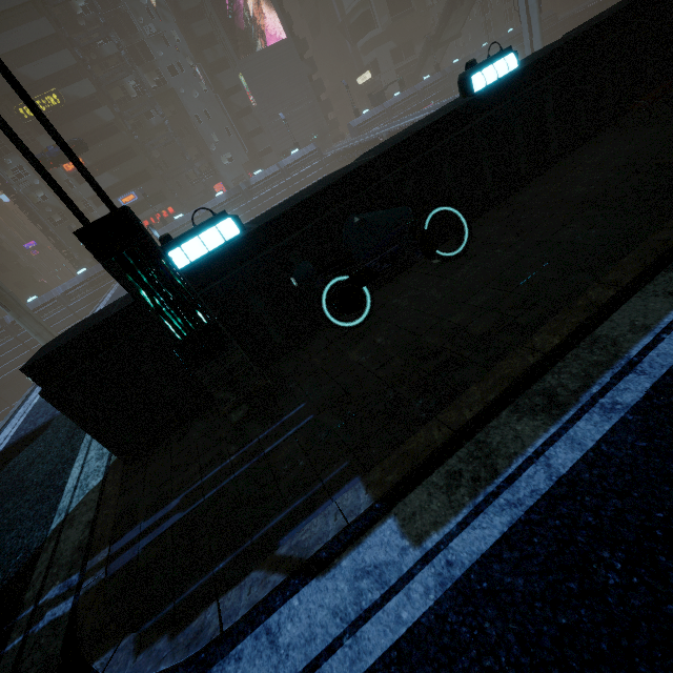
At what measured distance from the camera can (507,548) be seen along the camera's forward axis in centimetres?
228

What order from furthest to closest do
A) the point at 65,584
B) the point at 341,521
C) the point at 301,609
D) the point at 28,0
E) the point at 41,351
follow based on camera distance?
the point at 28,0 → the point at 41,351 → the point at 65,584 → the point at 341,521 → the point at 301,609

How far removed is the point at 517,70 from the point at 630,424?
6817mm

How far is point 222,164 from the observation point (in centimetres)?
5162

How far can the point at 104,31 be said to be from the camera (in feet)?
133

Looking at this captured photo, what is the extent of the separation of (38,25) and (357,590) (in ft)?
198

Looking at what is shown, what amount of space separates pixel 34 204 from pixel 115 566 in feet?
185

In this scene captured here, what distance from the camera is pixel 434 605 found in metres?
2.21

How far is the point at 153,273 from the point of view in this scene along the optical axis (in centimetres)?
423

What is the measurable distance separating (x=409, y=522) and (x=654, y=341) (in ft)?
8.82

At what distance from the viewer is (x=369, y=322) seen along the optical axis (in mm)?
5449

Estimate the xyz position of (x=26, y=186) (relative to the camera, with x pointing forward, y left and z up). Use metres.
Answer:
(41.69, 38.37, 18.56)

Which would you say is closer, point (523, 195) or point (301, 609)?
point (301, 609)

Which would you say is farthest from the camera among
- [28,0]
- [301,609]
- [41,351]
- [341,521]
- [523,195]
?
[28,0]

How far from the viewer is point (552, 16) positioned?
5484cm

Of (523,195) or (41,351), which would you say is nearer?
(41,351)

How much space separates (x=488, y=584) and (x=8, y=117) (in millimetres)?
62425

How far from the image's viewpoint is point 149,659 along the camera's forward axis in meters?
2.72

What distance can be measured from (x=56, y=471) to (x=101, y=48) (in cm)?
5813

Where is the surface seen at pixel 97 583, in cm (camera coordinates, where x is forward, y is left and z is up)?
(360, 256, -264)

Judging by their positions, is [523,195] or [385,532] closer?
[385,532]

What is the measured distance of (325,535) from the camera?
2.89 meters

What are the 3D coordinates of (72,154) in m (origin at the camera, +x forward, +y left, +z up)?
(3.42, 2.69, 1.85)
